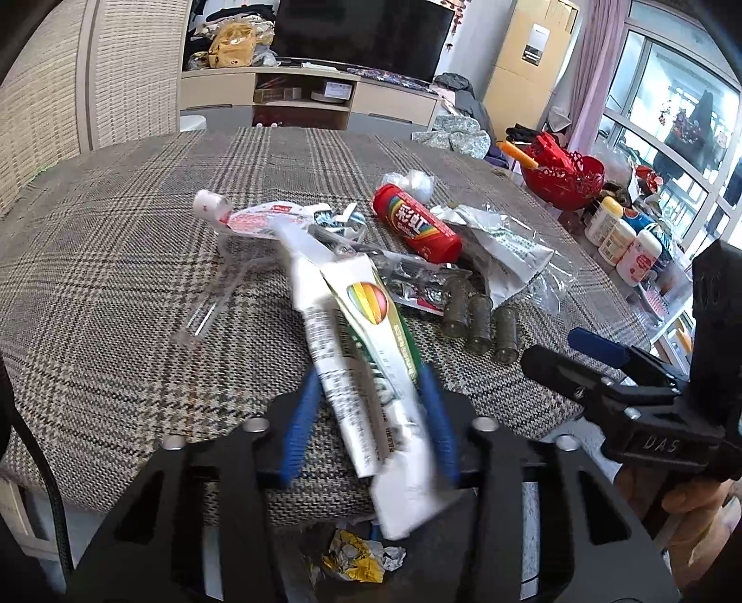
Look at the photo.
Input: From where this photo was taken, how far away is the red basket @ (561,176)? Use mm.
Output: 433 millimeters
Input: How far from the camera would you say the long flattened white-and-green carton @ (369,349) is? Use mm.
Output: 111 millimeters
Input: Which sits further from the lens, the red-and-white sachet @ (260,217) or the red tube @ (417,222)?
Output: The red tube
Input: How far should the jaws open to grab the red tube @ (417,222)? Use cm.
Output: 3.2 centimeters
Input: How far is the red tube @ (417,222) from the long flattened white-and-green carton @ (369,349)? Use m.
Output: 0.138 meters
